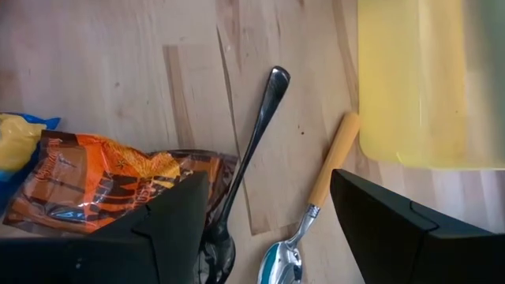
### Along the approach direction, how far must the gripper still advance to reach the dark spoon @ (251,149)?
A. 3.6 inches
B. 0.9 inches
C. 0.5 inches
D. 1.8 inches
A.

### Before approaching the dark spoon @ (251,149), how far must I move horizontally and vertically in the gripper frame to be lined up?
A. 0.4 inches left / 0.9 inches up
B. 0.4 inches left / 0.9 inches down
B.

